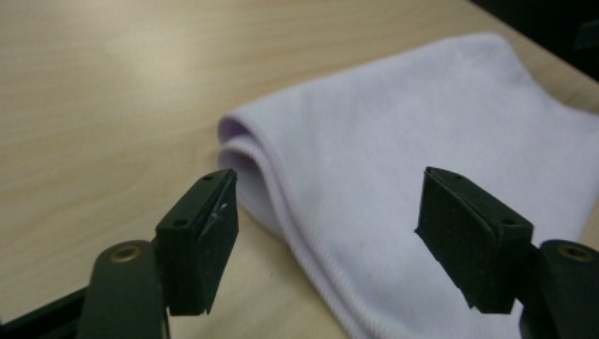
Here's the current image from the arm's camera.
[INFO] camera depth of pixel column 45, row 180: 16.1 cm
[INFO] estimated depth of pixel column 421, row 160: 24.3 cm
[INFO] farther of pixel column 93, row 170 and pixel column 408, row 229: pixel column 408, row 229
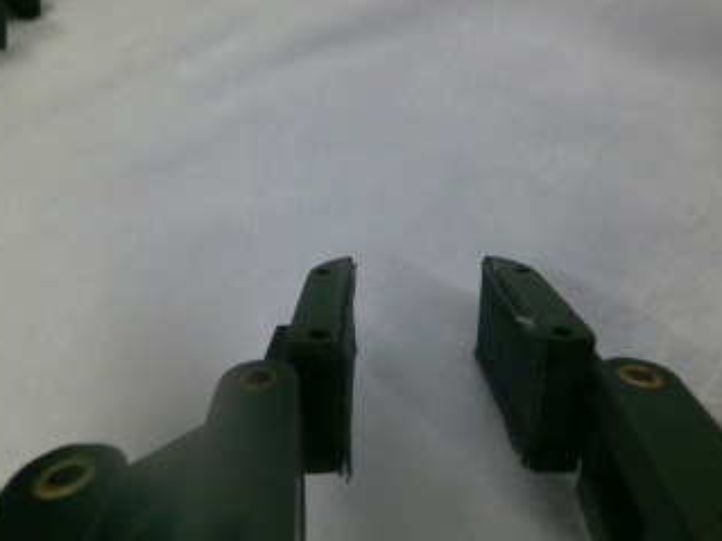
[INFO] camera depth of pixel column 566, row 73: 16.2 cm
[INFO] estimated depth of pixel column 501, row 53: 17.4 cm
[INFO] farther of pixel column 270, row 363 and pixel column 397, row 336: pixel column 397, row 336
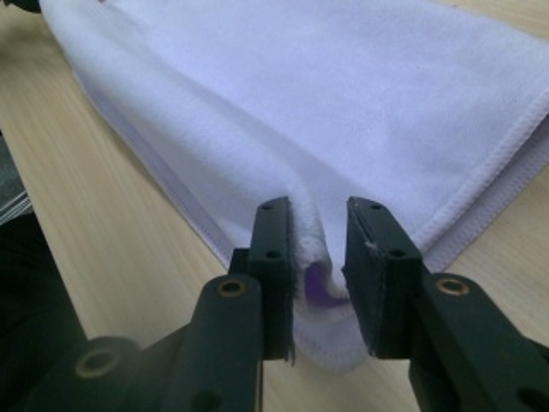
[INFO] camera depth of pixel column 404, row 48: 20.9 cm
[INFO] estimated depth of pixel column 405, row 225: 15.1 cm
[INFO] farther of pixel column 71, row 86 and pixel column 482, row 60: pixel column 71, row 86
